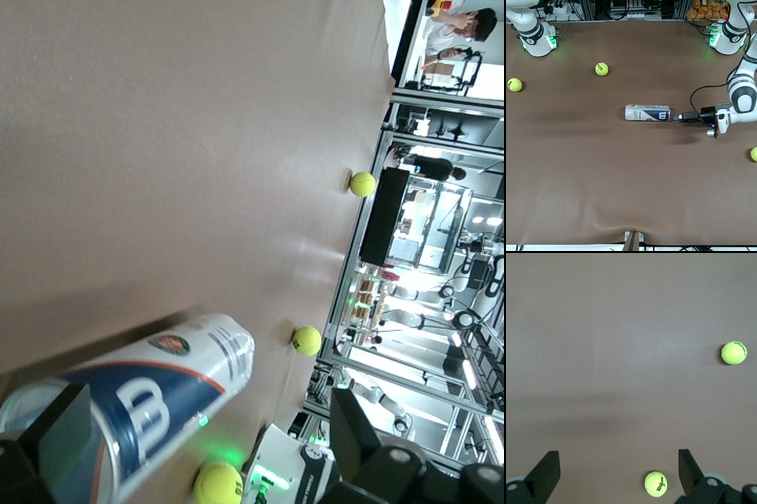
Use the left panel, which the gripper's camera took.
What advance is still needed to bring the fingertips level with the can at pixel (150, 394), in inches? 2.3 in in the pointing direction.
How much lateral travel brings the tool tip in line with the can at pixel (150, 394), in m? From here, 0.037 m left.
